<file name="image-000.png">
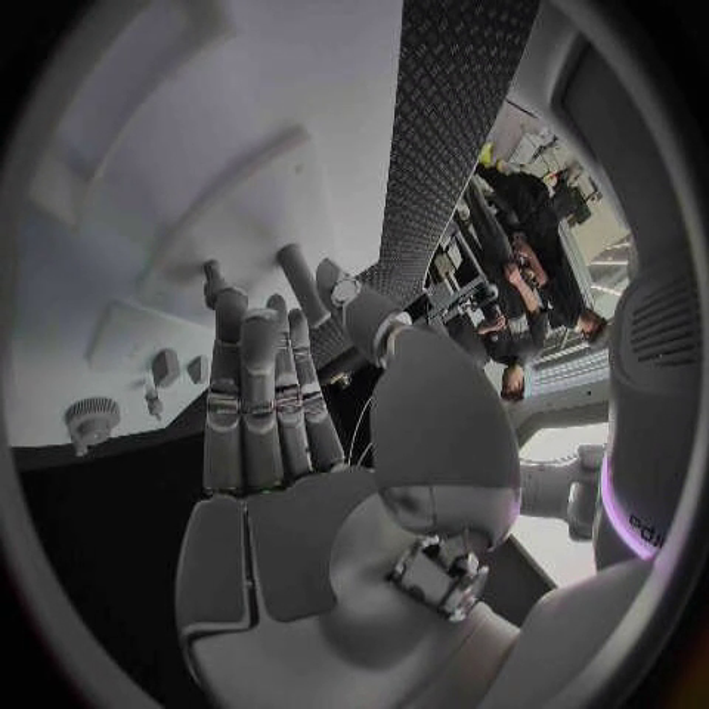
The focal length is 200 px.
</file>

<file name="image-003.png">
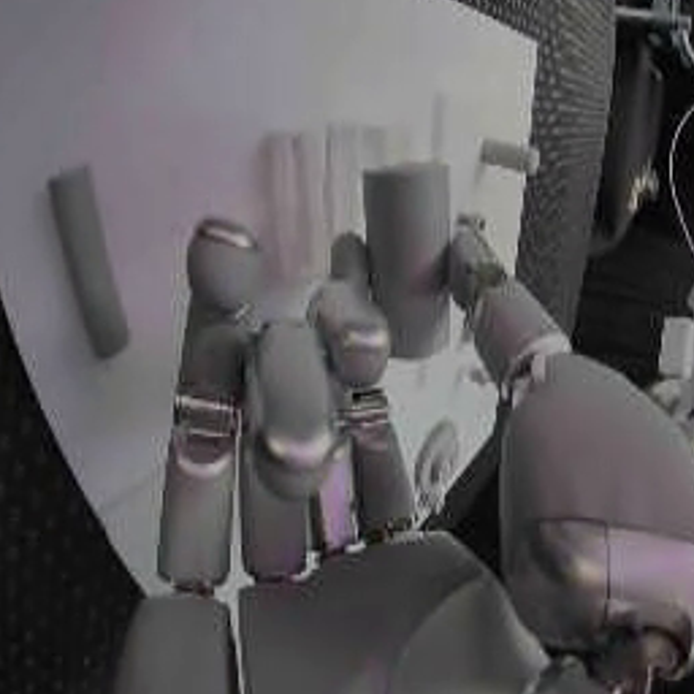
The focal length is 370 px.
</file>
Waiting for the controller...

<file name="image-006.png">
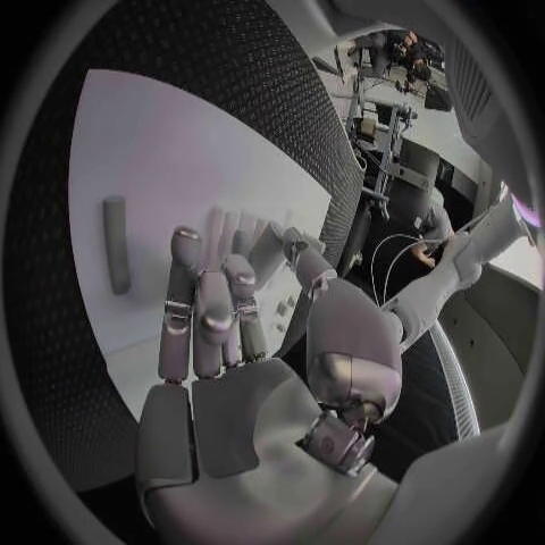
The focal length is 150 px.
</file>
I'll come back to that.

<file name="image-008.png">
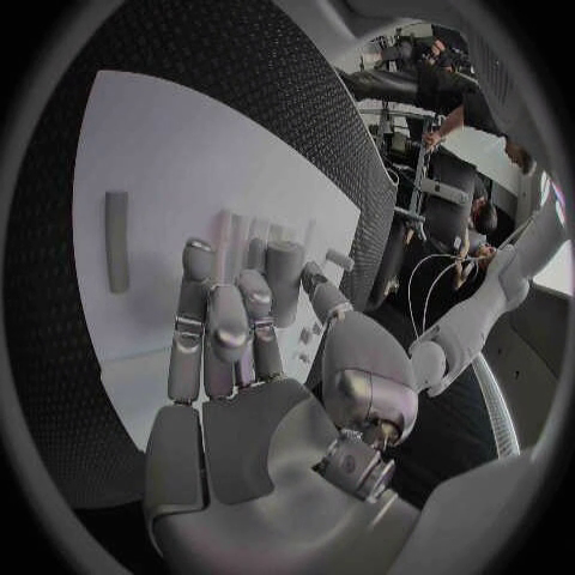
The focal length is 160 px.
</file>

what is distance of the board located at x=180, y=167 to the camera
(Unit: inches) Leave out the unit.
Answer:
3.3
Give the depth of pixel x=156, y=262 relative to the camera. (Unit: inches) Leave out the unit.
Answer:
3.7
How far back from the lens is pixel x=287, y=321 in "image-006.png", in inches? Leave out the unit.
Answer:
15.4
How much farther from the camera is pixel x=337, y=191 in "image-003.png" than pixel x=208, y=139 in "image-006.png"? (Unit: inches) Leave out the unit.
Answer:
3.0
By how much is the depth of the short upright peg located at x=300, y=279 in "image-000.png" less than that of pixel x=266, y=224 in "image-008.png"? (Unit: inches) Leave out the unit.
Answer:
1.0
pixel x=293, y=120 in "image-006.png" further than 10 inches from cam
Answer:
nope
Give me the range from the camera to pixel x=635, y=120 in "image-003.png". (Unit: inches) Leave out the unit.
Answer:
32.2
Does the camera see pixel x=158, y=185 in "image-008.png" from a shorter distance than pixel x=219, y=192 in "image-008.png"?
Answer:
yep
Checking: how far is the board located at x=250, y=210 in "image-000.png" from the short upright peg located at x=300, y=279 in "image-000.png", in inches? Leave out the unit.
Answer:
1.7
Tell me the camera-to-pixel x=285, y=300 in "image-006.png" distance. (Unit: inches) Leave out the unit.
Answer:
12.2
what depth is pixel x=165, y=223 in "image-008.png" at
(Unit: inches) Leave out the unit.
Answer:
3.5
